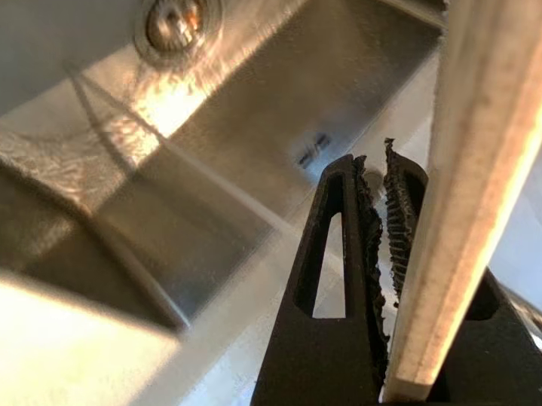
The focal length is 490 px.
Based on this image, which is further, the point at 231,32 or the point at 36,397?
the point at 231,32

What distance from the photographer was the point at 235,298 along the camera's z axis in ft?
1.779

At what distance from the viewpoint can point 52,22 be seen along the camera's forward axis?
461 mm

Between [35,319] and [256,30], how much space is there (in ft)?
1.455

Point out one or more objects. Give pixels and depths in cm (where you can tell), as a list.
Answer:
- cutting board (502, 102)
- steel sink (72, 88): 51.2 cm

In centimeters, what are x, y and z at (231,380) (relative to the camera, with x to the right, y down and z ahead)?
(-4.5, 21.0, 59.0)

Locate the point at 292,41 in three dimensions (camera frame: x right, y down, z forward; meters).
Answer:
(0.029, -0.216, 0.642)

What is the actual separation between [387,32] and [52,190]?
1.448ft

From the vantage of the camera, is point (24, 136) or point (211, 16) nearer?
point (24, 136)

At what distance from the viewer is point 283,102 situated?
610 mm

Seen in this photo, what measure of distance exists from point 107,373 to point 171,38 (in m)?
0.356

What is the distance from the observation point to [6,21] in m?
0.434

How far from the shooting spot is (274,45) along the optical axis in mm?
646

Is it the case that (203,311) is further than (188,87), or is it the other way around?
(188,87)

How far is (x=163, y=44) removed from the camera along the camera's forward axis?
1.826ft

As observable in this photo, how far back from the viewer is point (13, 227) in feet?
1.675

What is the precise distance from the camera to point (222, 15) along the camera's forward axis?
59.1 centimetres

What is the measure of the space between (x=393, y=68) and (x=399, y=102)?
4.9 centimetres
